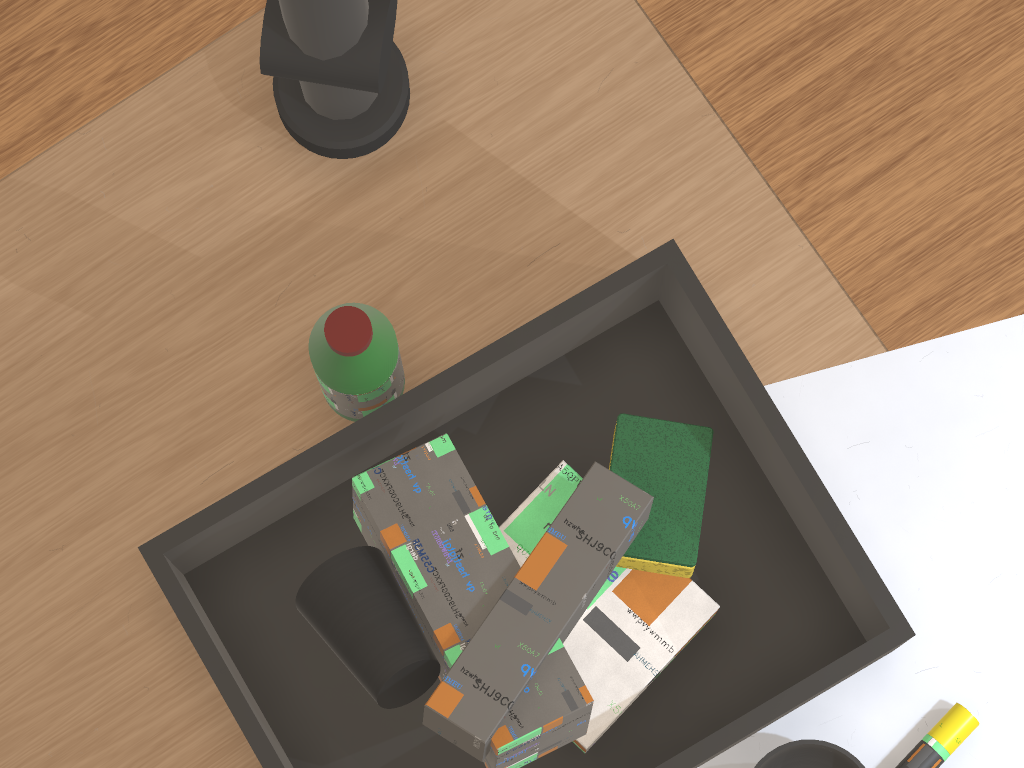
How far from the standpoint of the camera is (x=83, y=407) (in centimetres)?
202.6

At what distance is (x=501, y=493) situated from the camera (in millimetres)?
2012

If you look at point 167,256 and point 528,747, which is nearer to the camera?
point 528,747

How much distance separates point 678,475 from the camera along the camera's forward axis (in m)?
1.944

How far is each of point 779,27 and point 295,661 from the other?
1.075m

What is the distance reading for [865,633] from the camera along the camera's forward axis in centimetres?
198.0

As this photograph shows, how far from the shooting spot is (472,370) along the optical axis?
1.908m

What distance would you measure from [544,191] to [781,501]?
27.1cm

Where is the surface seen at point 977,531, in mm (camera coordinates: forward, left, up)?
(2009, -317, -100)

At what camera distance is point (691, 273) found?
191.9cm

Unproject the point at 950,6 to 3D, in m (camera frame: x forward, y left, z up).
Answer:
(2.838, -0.422, 0.363)

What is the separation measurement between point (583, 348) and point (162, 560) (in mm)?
337

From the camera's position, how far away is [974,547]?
2007 millimetres

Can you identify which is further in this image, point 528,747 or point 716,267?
point 716,267

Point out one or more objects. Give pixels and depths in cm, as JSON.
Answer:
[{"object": "bottle", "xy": [356, 359], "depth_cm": 187.0}]

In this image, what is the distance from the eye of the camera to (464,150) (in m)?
2.058

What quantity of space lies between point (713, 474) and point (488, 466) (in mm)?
154
